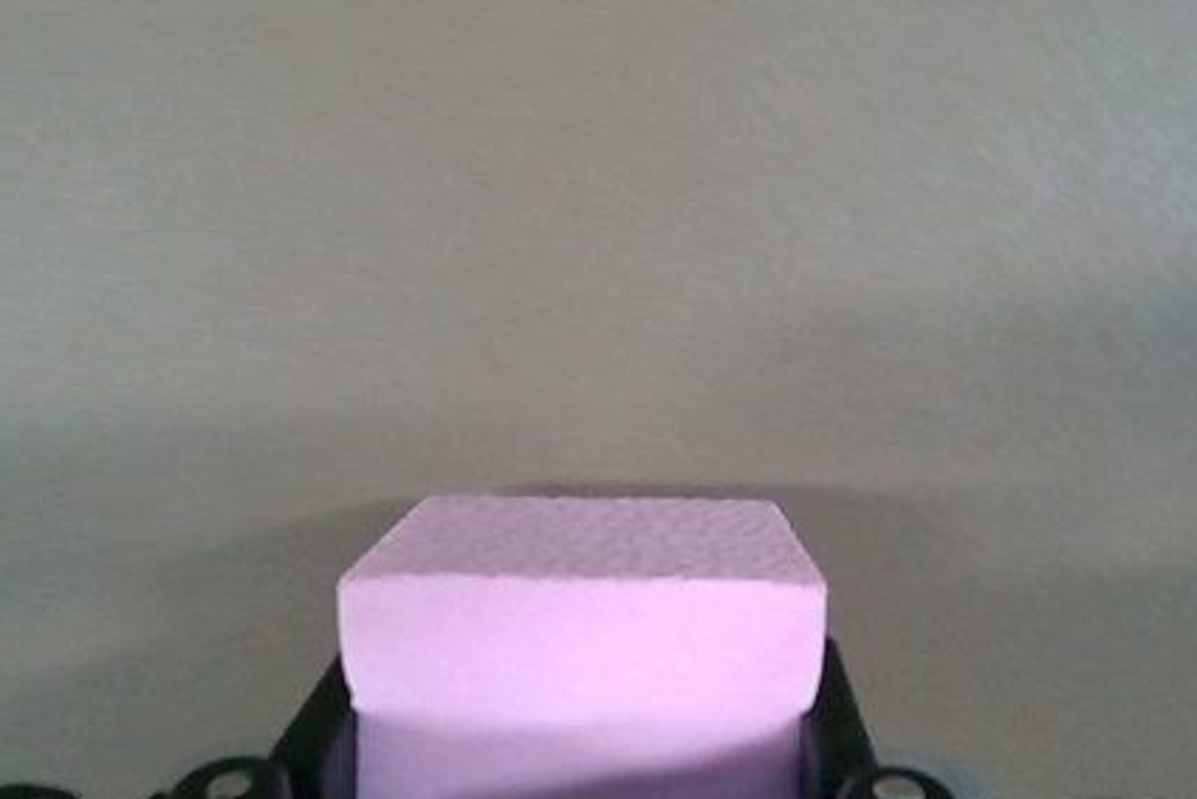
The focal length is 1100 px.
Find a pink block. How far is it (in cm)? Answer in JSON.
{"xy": [585, 676], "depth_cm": 12.7}
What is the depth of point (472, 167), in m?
0.208
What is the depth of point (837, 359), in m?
0.212
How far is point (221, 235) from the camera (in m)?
0.205
